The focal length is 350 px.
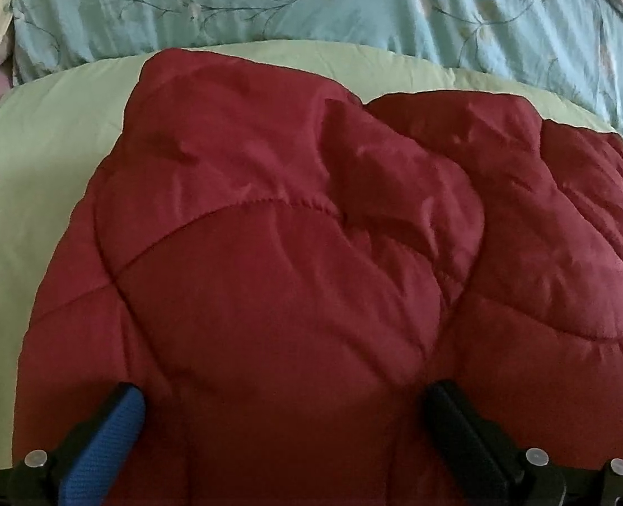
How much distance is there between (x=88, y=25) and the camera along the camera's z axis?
0.454m

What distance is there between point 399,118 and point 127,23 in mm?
553

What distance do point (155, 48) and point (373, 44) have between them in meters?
0.370

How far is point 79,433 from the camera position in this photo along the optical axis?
0.224 feet

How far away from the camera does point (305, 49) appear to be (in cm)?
49.6

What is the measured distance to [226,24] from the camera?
0.473m

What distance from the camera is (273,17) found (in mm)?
465

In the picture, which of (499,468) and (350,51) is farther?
(350,51)

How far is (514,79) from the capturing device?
49.1 cm

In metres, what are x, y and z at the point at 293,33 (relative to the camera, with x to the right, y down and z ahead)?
(-0.023, -0.353, 0.480)

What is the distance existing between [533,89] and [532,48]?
0.079 metres

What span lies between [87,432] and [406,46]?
607 millimetres

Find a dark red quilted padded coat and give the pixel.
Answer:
[308,295]

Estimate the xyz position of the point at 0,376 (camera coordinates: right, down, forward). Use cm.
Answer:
(-22.9, 8.9, 16.9)

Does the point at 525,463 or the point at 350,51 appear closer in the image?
the point at 525,463

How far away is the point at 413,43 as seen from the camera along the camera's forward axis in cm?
48.2

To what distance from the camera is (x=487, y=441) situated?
7.4 centimetres
